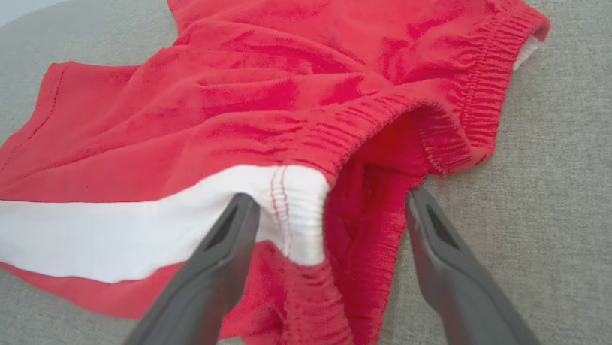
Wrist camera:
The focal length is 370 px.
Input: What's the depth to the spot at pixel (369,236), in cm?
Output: 14.4 centimeters.
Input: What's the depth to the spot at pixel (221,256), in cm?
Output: 8.2 centimeters.
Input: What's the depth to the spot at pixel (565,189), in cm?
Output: 12.7 centimeters.
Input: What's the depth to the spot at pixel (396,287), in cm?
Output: 13.4 centimeters.
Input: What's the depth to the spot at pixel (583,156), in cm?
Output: 13.1 centimeters.
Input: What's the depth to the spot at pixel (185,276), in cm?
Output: 7.7 centimeters.
